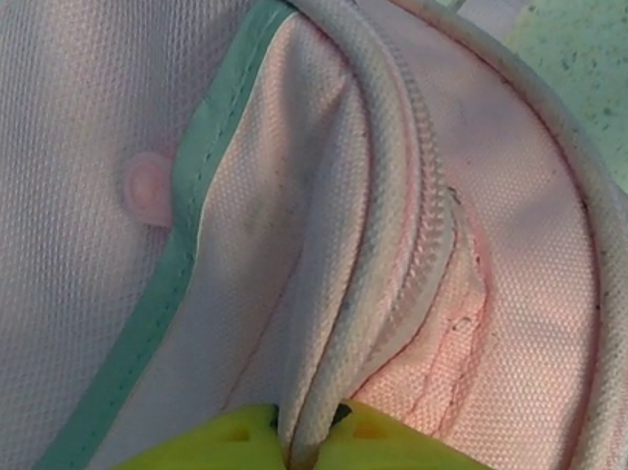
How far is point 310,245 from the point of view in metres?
0.084

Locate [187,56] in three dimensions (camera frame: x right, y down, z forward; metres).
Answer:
(-0.025, -0.035, 0.117)

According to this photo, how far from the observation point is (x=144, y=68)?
123mm

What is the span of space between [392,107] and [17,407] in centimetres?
10.3

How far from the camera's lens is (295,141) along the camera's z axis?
0.099m

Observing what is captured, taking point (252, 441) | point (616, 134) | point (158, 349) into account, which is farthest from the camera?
point (616, 134)

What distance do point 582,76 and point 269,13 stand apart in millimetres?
254

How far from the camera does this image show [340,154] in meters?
0.086

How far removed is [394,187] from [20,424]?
0.325 feet

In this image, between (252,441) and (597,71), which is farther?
(597,71)

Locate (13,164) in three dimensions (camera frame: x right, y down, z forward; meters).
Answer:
(-0.068, -0.016, 0.132)

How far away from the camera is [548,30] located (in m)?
0.314

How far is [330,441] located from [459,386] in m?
0.027

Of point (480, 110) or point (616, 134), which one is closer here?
point (480, 110)

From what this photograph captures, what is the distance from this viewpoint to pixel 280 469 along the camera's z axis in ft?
0.228

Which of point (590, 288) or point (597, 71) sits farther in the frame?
point (597, 71)

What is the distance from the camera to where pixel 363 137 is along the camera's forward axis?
0.086m

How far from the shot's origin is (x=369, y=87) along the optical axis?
8.8 cm

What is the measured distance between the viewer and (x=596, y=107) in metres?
0.303

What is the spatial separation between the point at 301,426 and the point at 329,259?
0.072 feet

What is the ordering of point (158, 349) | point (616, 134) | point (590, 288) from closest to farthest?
point (590, 288)
point (158, 349)
point (616, 134)

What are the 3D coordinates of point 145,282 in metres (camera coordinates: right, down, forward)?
(-0.035, 0.010, 0.125)
